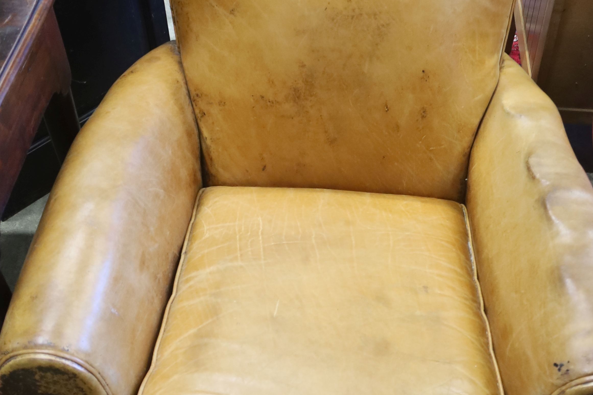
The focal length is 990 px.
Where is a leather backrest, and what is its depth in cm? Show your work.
Position in the image: (340, 25)
Opposite edges: (171, 1), (501, 46)
Apparent span = sqrt((501 - 171)^2 + (46 - 1)^2) = 333 px
Real span ≈ 56.7 cm
Depth = focal length * real span / apparent span = 990 * 56.7 / 333 = 168.6 cm
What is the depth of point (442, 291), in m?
1.61
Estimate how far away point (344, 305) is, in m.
1.57
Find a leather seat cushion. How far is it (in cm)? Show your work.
Position in the image: (324, 356)
Opposite edges: (161, 338), (497, 374)
Apparent span = sqrt((497 - 161)^2 + (374 - 338)^2) = 338 px
Real span ≈ 51.2 cm
Depth = focal length * real span / apparent span = 990 * 51.2 / 338 = 150.0 cm
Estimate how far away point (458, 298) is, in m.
1.61
